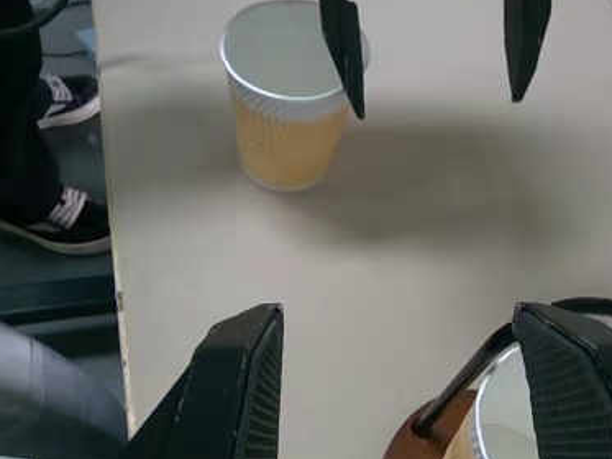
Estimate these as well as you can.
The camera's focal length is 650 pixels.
Measured from the camera, pixel column 261, row 220 is 0.367m away.
In this photo, of pixel column 332, row 449 and pixel column 207, row 120, the more distant one is pixel column 207, row 120.
The camera is separated from pixel column 176, row 404 by 0.073m.
The distance from pixel column 332, row 449 to pixel column 207, row 120 is 0.211m.
The actual distance between pixel column 581, row 204 and pixel column 261, row 220 is close to 0.197m.
Pixel column 609, row 168 sits 0.409m from the camera.
